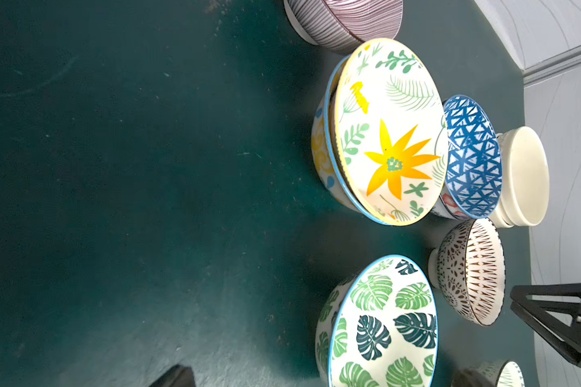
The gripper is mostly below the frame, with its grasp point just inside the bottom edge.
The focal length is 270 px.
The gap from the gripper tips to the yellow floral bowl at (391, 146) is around 19.5 cm.
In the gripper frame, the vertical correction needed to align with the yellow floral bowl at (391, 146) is 4.2 cm up.
